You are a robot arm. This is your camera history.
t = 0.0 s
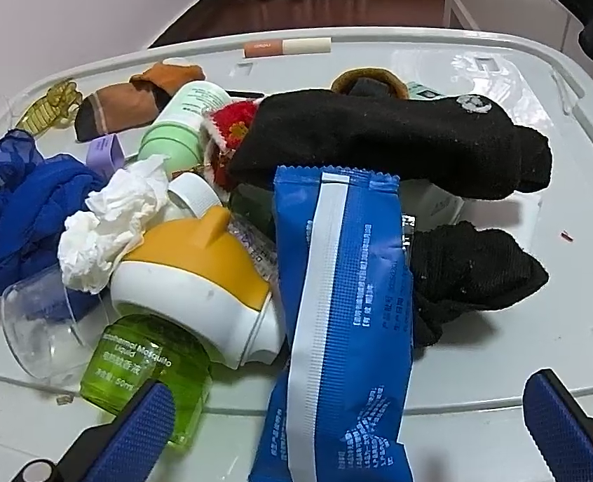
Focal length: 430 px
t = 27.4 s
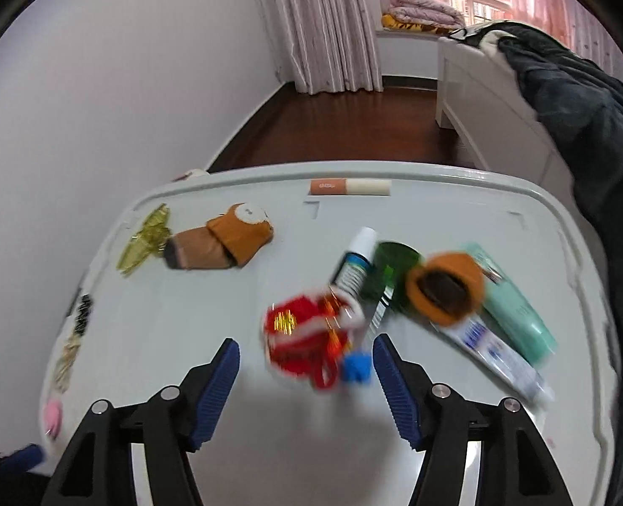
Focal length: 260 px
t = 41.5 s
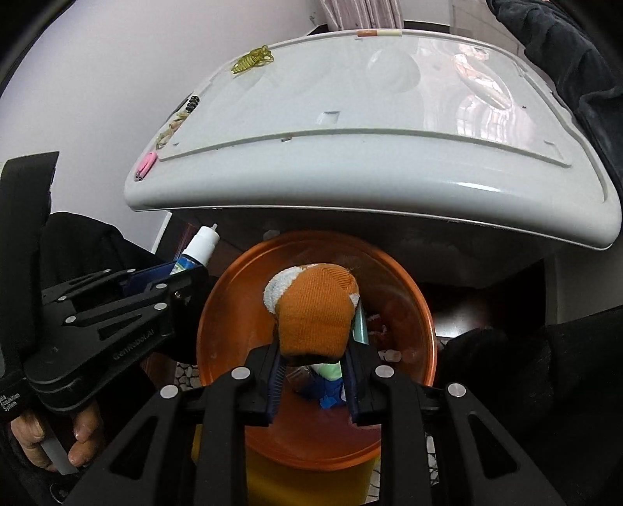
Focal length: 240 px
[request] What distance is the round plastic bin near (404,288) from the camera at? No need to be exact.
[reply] Approx. 20cm
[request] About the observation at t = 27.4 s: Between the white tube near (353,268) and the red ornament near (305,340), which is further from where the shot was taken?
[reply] The white tube
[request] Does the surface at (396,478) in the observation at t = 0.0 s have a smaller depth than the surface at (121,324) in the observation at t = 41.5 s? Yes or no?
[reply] No
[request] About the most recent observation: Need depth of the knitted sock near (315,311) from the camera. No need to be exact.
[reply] Approx. 9cm
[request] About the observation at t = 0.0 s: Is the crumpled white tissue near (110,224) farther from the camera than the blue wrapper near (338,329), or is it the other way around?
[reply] The crumpled white tissue
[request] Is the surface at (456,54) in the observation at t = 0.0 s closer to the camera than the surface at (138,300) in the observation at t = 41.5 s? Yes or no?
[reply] No
